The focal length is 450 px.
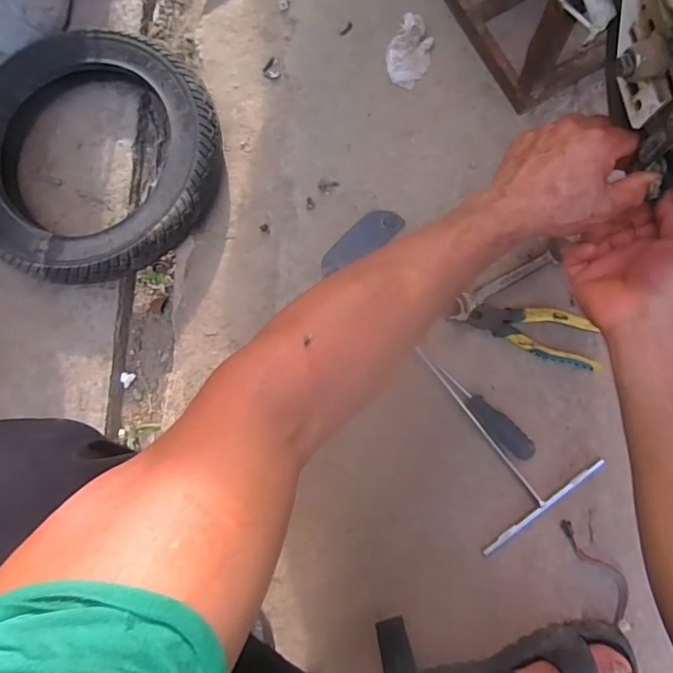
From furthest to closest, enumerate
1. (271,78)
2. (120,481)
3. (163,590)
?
(271,78) → (120,481) → (163,590)

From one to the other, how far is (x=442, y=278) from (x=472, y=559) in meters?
0.430

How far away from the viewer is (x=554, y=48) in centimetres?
47.5

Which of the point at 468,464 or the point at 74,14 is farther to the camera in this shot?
the point at 74,14

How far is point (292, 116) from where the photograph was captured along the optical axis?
2.105ft

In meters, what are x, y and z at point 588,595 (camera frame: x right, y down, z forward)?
(0.311, 0.315, 0.560)

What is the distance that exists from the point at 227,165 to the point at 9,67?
0.337 meters

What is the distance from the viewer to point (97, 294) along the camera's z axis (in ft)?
2.176

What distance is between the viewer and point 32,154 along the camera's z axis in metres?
0.689

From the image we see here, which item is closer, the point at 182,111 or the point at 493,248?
the point at 493,248

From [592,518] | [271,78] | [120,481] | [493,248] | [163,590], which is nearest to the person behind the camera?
[163,590]

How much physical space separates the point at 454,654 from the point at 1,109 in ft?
3.107

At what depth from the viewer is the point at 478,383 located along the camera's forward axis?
57.8cm

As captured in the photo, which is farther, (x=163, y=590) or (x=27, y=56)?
(x=27, y=56)

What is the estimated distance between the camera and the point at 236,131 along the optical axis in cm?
65.8

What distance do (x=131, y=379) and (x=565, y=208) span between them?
0.618m

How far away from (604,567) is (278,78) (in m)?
0.792

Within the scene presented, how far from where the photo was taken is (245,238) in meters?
0.651

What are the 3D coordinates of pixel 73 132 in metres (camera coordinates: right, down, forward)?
(-0.396, -0.311, 0.684)

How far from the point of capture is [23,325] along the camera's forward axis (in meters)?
0.686

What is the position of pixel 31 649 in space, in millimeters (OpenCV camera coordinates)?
(-95, 98, 158)

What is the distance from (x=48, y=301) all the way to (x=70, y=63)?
0.347 meters

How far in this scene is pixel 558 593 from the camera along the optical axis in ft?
1.855
